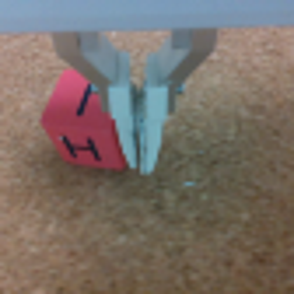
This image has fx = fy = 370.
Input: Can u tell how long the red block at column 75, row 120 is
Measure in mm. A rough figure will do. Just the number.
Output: 46
